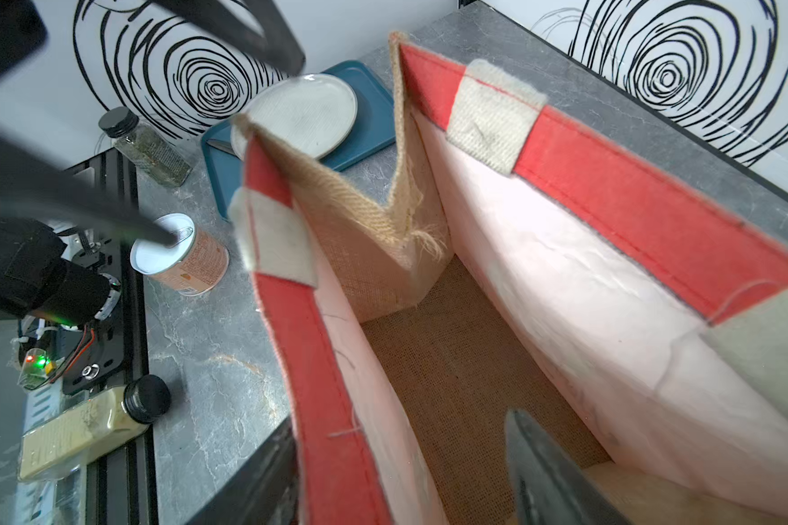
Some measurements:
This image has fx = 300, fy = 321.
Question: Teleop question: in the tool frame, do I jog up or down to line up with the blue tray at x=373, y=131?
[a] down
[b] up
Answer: b

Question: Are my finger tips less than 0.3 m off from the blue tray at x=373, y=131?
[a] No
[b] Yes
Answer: a

